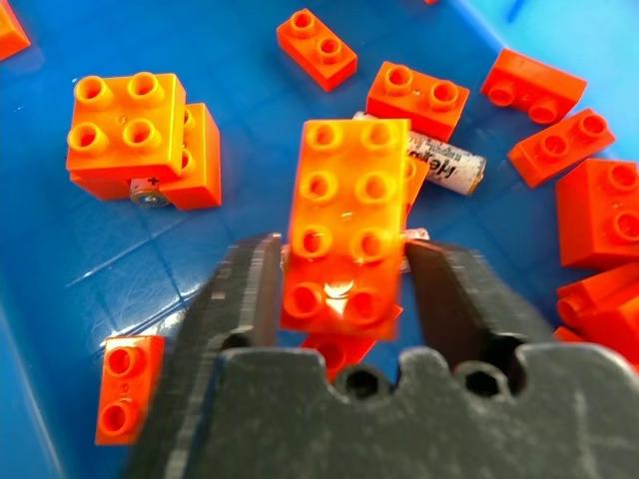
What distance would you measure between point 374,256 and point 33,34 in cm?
17.7

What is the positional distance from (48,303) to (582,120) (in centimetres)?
18.9

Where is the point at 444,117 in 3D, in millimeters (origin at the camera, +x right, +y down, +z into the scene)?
(43, -40, 129)

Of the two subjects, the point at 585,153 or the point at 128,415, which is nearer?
the point at 128,415

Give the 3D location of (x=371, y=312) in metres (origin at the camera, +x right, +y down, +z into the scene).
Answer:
(0.015, 0.020, 0.104)

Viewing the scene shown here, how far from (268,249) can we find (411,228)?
0.057 metres

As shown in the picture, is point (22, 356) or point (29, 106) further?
point (29, 106)

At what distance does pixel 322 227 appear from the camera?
0.111 metres

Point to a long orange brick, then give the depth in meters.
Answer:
(344, 225), 0.111 meters

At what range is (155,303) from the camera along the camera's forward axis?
132mm

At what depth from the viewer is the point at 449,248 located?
0.319ft

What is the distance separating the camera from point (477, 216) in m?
0.134

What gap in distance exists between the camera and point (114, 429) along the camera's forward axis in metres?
0.110

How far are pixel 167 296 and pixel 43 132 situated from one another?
0.285 feet

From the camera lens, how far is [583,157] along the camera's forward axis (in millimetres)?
130

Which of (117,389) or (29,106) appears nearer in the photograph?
(117,389)

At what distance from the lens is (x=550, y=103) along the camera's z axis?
0.135 meters

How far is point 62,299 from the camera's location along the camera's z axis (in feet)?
0.433
